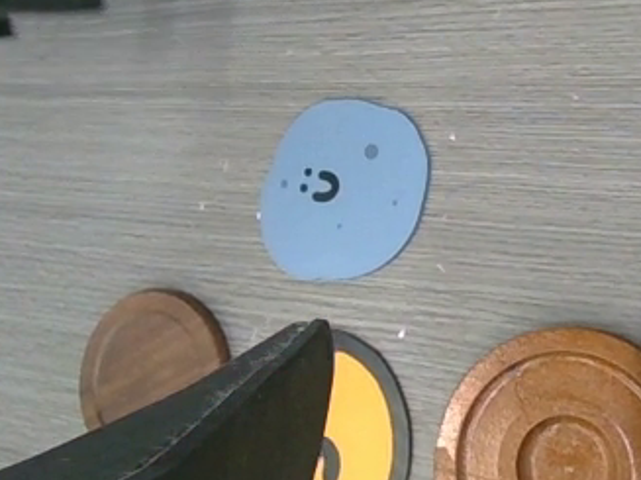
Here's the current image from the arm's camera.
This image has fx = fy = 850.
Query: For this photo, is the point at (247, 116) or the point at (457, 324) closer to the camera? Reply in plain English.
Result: The point at (457, 324) is nearer.
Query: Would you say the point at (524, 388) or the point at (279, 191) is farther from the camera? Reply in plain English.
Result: Looks like the point at (279, 191).
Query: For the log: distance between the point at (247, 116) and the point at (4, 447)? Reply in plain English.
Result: Just about 22.3 cm.
